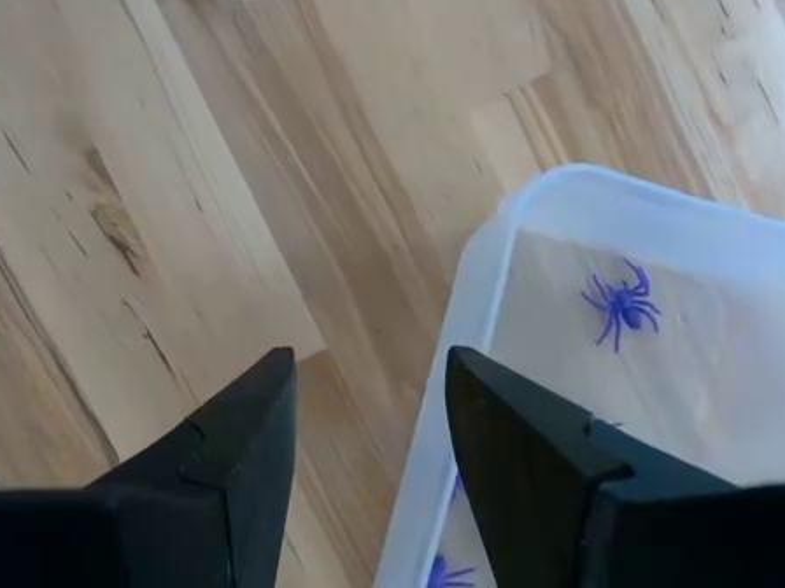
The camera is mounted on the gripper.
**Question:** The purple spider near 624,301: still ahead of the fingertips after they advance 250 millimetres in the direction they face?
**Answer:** No

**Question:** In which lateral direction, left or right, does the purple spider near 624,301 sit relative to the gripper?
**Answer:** right

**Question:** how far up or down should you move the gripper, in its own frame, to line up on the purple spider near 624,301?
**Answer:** Down 33 millimetres

